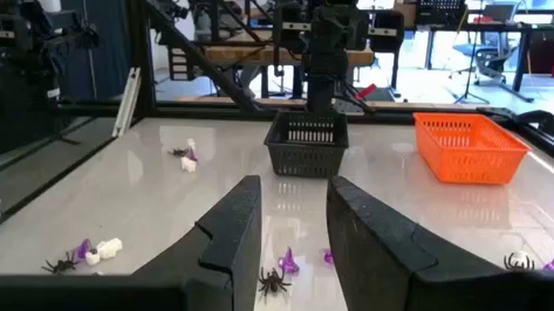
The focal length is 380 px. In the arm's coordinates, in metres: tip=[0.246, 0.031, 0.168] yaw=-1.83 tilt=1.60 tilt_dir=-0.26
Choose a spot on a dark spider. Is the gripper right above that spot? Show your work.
Dark spider: at (272, 283)
Going straight down, the gripper lands: below the image
Gap right in the image ≈ -0.006 m
Gap up in the image ≈ 0.167 m
Image right, in the arm's axes = (cos(yaw), sin(yaw)) = (cos(-1.83), sin(-1.83)) = (-0.256, -0.967)
Image up, in the arm's axes = (-sin(yaw), cos(yaw)) = (0.967, -0.256)
Move = gap right × image right + gap up × image up = -0.006 × (-0.256, -0.967) + 0.167 × (0.967, -0.256) = (0.163, -0.037) m
Goal = tip + move = (0.246, 0.031) + (0.163, -0.037) = (0.409, -0.006) m
Distance to move = √(0.163² + (-0.037)²) = 0.167 m
Lined up (within 0.02 m)? 0.167 ≥ 0.02, so no
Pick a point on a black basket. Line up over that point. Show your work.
Black basket: at (300, 152)
Going straight down, the gripper lands: below the image
Gap right in the image ≈ 0.031 m
Gap up in the image ≈ 0.381 m
Image right, in the arm's axes = (cos(yaw), sin(yaw)) = (cos(-1.83), sin(-1.83)) = (-0.256, -0.967)
Image up, in the arm's axes = (-sin(yaw), cos(yaw)) = (0.967, -0.256)
Move = gap right × image right + gap up × image up = 0.031 × (-0.256, -0.967) + 0.381 × (0.967, -0.256) = (0.360, -0.128) m
Goal = tip + move = (0.246, 0.031) + (0.360, -0.128) = (0.606, -0.097) m
Distance to move = √(0.360² + (-0.128)²) = 0.382 m
Lined up before the move (within 0.02 m)? 0.382 ≥ 0.02, so no
